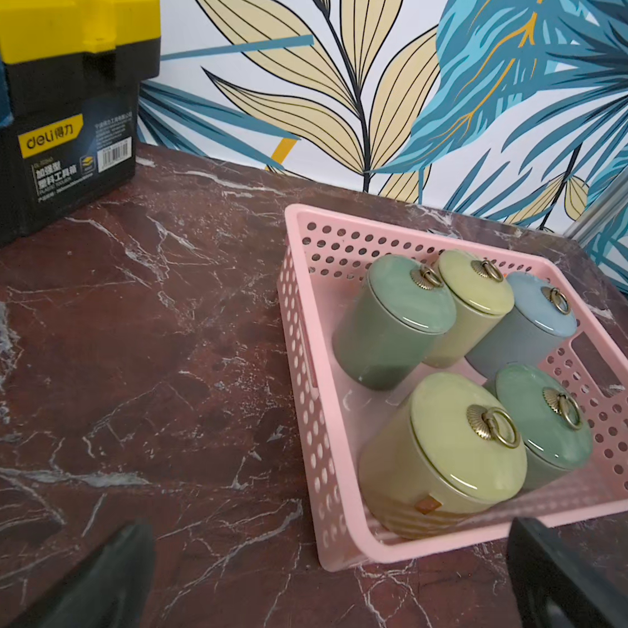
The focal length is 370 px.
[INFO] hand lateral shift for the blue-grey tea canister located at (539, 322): 20 centimeters right
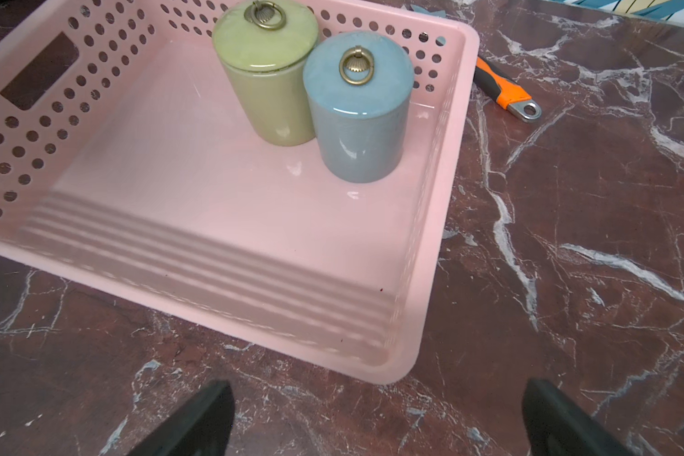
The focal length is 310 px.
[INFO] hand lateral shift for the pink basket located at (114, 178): 24 centimeters left
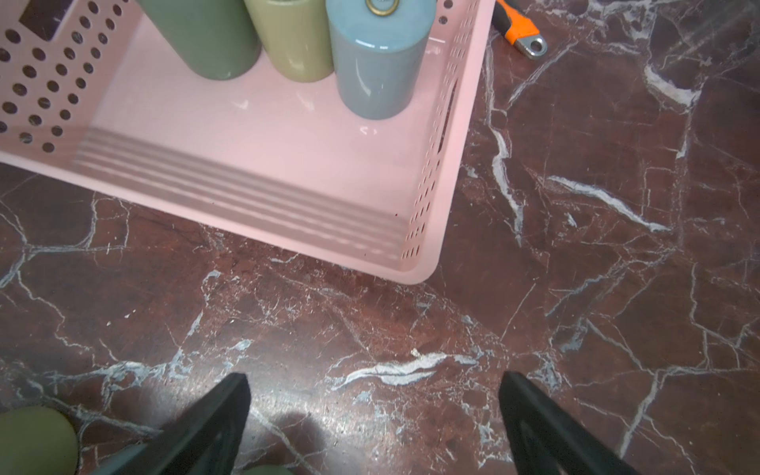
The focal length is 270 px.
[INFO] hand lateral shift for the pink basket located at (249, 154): 12 centimeters left
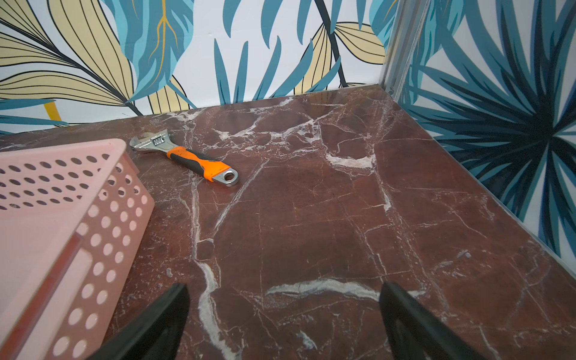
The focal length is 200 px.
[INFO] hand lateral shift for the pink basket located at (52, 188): 25 centimeters left
